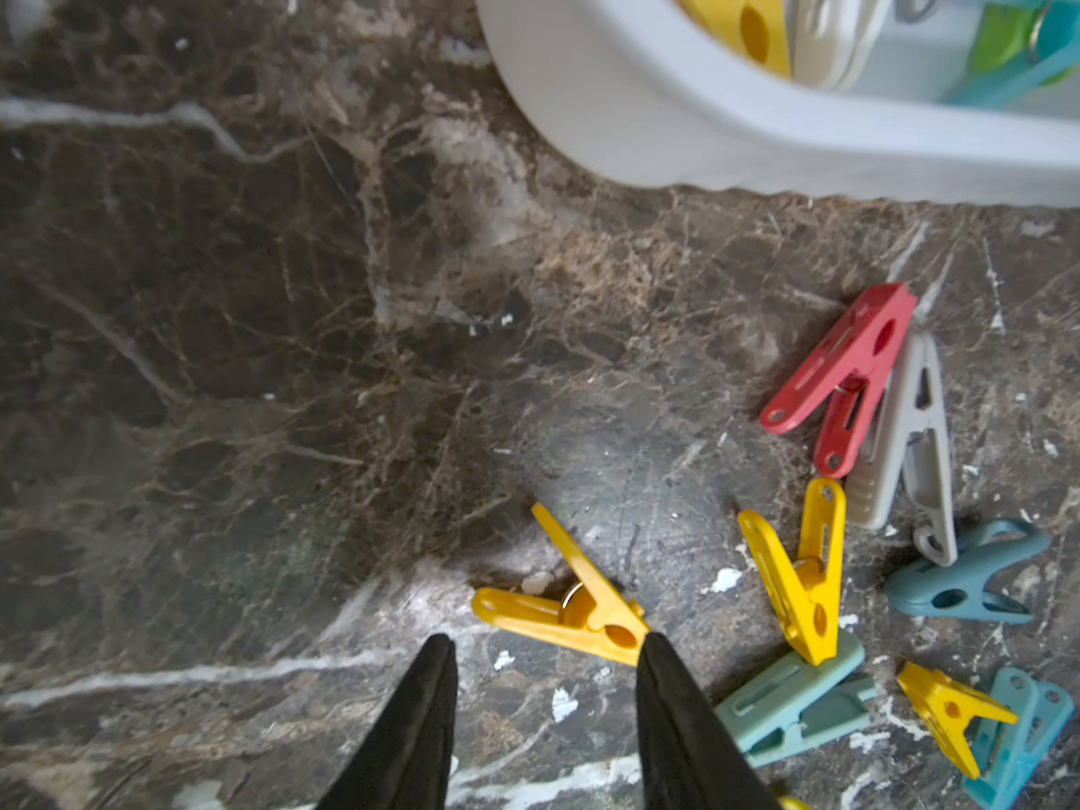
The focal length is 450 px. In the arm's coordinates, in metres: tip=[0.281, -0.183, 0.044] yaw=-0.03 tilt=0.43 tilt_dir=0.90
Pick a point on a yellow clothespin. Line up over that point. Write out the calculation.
Yellow clothespin: pixel (593, 622)
Spot straight below the gripper: (516, 588)
Gap right in the picture ~ 0.019 m
Gap up in the picture ~ -0.008 m
Picture right, in the arm's axes = (cos(yaw), sin(yaw)) = (cos(-0.03), sin(-0.03)) = (1.000, -0.030)
Picture up, in the arm's axes = (-sin(yaw), cos(yaw)) = (0.030, 1.000)
Move = gap right * picture right + gap up * picture up = 0.019 * (1.000, -0.030) + (-0.008) * (0.030, 1.000) = (0.019, -0.009) m
New position = tip + move = (0.281, -0.183) + (0.019, -0.009) = (0.300, -0.192) m
Length of the move = sqrt(0.019**2 + (-0.009)**2) = 0.021 m
Lined up before moving (within 0.02 m)? 0.021 >= 0.02, so no
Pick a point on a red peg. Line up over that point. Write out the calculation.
Red peg: pixel (845, 366)
Spot straight below the gripper: (516, 588)
Gap right in the picture ~ 0.095 m
Gap up in the picture ~ 0.055 m
Picture right, in the arm's axes = (cos(yaw), sin(yaw)) = (cos(-0.03), sin(-0.03)) = (1.000, -0.030)
Picture up, in the arm's axes = (-sin(yaw), cos(yaw)) = (0.030, 1.000)
Move = gap right * picture right + gap up * picture up = 0.095 * (1.000, -0.030) + 0.055 * (0.030, 1.000) = (0.097, 0.052) m
New position = tip + move = (0.281, -0.183) + (0.097, 0.052) = (0.378, -0.131) m
Length of the move = sqrt(0.097**2 + 0.052**2) = 0.110 m
Lined up before moving (within 0.02 m)? 0.110 >= 0.02, so no
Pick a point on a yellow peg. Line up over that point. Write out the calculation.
Yellow peg: pixel (800, 583)
Spot straight below the gripper: (516, 588)
Gap right in the picture ~ 0.087 m
Gap up in the picture ~ -0.006 m
Picture right, in the arm's axes = (cos(yaw), sin(yaw)) = (cos(-0.03), sin(-0.03)) = (1.000, -0.030)
Picture up, in the arm's axes = (-sin(yaw), cos(yaw)) = (0.030, 1.000)
Move = gap right * picture right + gap up * picture up = 0.087 * (1.000, -0.030) + (-0.006) * (0.030, 1.000) = (0.087, -0.009) m
New position = tip + move = (0.281, -0.183) + (0.087, -0.009) = (0.368, -0.192) m
Length of the move = sqrt(0.087**2 + (-0.009)**2) = 0.087 m
Lined up before moving (within 0.02 m)? 0.087 >= 0.02, so no
